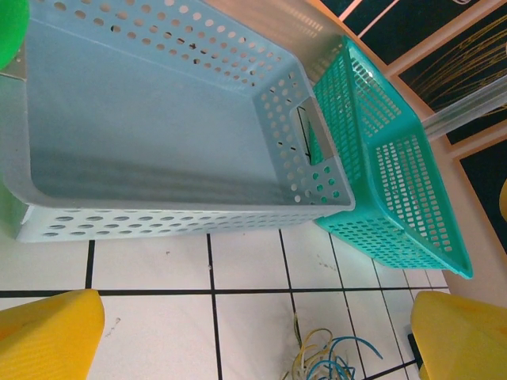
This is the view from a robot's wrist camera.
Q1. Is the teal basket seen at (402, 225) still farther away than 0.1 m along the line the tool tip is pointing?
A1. Yes.

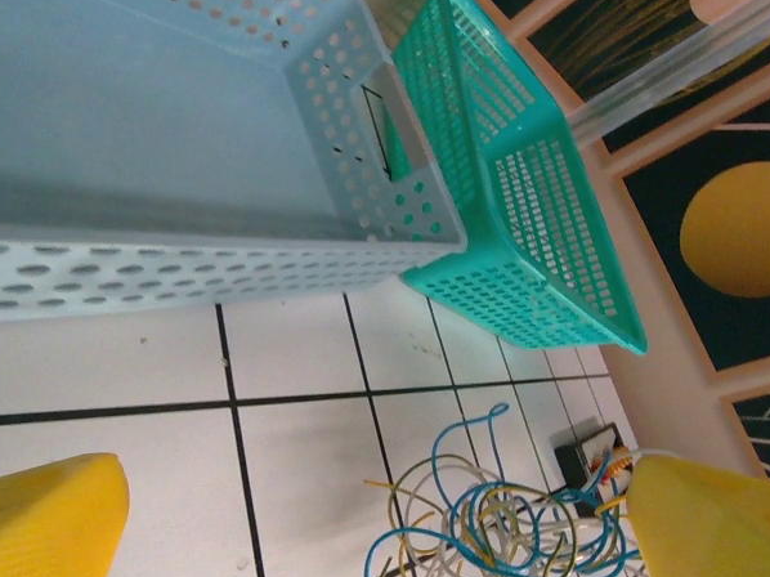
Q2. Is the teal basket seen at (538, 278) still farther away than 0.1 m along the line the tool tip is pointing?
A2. Yes.

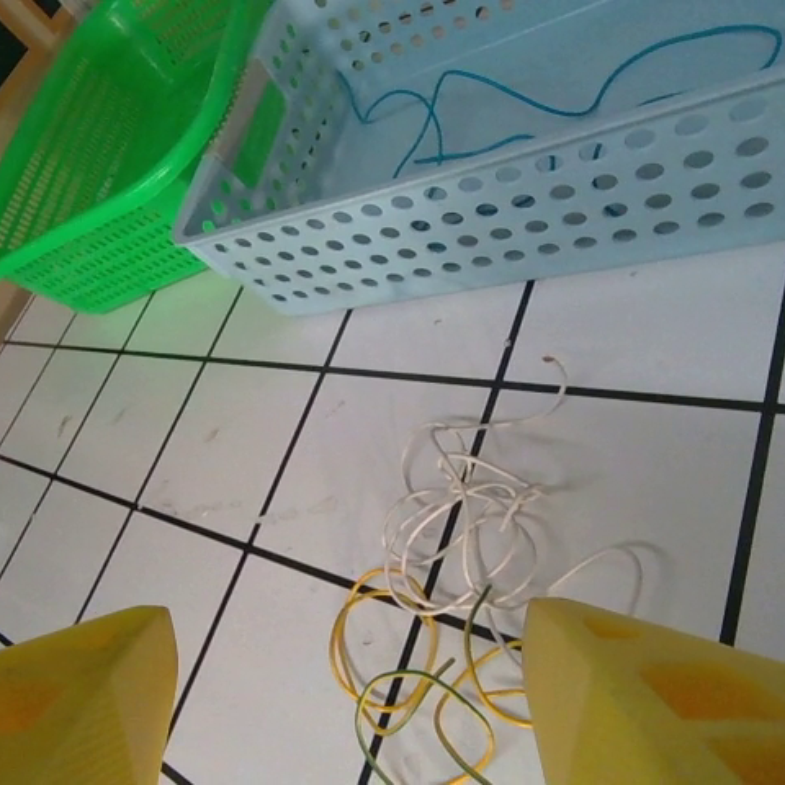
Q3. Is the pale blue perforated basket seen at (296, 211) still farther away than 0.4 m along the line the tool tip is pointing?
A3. No.

